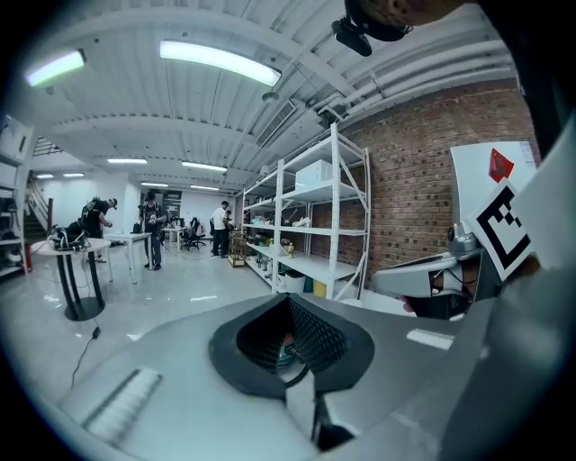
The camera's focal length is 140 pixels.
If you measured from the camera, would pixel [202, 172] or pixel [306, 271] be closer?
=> Pixel [306, 271] is closer.
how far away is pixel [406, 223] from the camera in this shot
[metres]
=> I'd estimate 1.08 m.
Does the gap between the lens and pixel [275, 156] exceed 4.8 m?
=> No.
